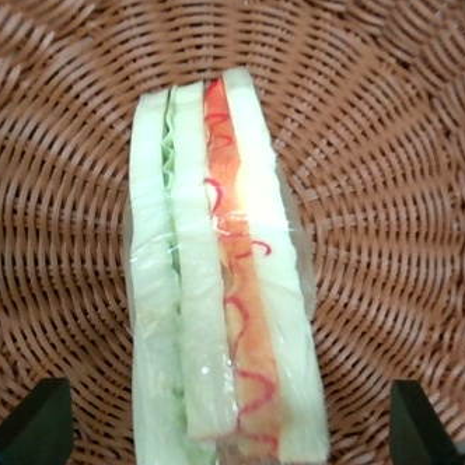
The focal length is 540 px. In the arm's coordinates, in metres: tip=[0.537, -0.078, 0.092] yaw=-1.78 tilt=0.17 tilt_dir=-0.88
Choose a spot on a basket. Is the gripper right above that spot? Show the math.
Basket: at (454, 151)
Spot straight below the gripper: (235, 389)
Gap right in the picture ≈ 0.103 m
Gap up in the picture ≈ 0.077 m
Picture right, in the arm's axes = (cos(yaw), sin(yaw)) = (cos(-1.78), sin(-1.78)) = (-0.208, -0.978)
Picture up, in the arm's axes = (-sin(yaw), cos(yaw)) = (0.978, -0.208)
Move = gap right × picture right + gap up × picture up = 0.103 × (-0.208, -0.978) + 0.077 × (0.978, -0.208) = (0.054, -0.117) m
Target = tip + move = (0.537, -0.078) + (0.054, -0.117) = (0.591, -0.195) m
Length of the move = √(0.054² + (-0.117)²) = 0.129 m
Lined up (within 0.02 m)? 0.129 ≥ 0.02, so no
